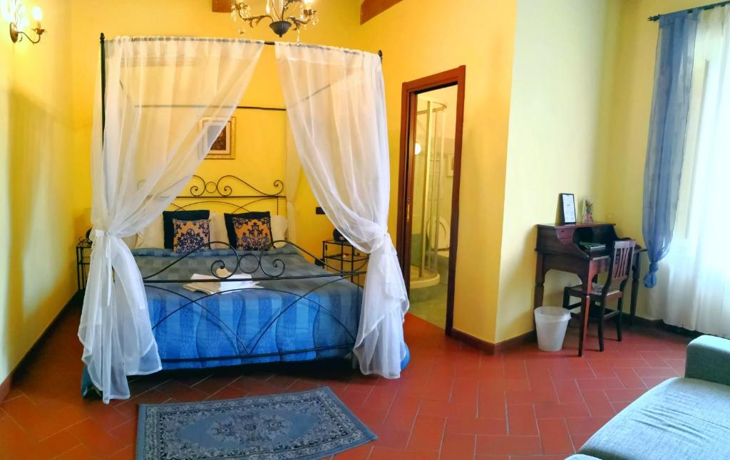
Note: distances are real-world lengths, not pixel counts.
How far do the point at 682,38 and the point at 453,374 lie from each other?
307 centimetres

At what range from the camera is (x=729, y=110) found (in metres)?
3.49

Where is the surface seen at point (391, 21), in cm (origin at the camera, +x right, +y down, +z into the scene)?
(26, -200, 456)

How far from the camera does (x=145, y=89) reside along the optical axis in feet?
8.32

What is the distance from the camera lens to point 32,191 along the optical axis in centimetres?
311

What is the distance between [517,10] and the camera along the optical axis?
325 centimetres

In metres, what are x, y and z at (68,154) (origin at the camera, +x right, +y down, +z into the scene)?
(-2.60, -0.66, 4.16)

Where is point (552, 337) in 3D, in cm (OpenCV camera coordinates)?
(138, 79, 351)

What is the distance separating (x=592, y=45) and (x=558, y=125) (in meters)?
0.80

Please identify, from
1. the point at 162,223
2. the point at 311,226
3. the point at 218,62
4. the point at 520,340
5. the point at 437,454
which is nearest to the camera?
the point at 437,454

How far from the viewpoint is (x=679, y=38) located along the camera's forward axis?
3637 millimetres

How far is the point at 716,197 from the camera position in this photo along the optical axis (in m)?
3.58

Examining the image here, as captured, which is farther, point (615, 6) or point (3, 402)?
point (615, 6)

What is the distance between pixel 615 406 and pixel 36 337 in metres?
3.70

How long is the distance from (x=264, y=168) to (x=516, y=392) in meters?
3.39

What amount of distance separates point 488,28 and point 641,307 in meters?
2.71

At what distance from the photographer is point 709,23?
3.56 meters

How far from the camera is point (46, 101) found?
345cm

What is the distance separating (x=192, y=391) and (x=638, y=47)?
4.31 metres

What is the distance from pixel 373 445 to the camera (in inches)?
88.1

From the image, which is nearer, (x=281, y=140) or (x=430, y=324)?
(x=430, y=324)

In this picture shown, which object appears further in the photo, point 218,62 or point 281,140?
point 281,140

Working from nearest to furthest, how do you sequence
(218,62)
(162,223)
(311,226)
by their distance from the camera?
(218,62), (162,223), (311,226)
